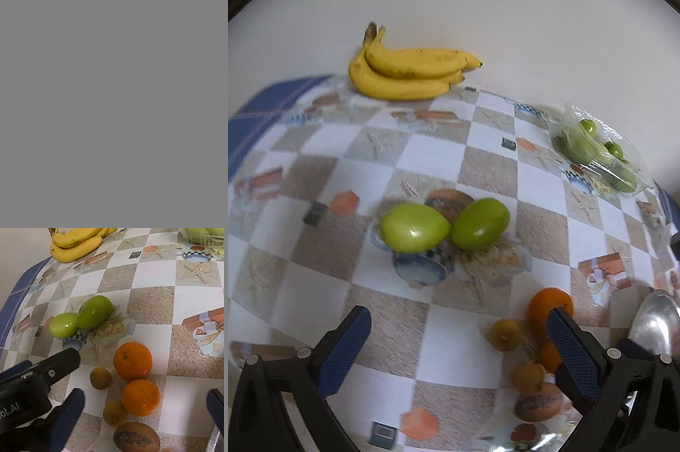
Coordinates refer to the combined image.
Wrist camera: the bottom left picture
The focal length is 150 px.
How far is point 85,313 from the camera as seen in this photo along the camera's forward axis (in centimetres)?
20.1

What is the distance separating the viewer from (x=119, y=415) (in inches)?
5.36

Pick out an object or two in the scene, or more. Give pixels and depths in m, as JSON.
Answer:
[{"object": "table", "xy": [198, 300], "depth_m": 0.165}]

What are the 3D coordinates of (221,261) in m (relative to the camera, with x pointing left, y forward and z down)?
(-0.161, 0.171, -0.128)

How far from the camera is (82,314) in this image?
8.01 inches

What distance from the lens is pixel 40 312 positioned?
12.79 inches

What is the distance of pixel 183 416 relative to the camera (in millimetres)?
124

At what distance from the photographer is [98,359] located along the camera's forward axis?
7.80 inches

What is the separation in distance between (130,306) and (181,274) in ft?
0.29

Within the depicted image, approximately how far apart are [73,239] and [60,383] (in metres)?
0.33

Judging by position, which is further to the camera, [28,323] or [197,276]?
[28,323]

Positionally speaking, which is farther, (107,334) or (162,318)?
(107,334)

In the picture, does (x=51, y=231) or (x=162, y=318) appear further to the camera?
(x=51, y=231)

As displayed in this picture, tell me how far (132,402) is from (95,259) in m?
0.31

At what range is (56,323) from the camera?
219 mm

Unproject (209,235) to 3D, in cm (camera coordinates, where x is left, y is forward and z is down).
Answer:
(-15.0, 17.5, -18.0)

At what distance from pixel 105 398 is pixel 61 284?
27.6 centimetres

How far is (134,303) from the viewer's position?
0.21 meters
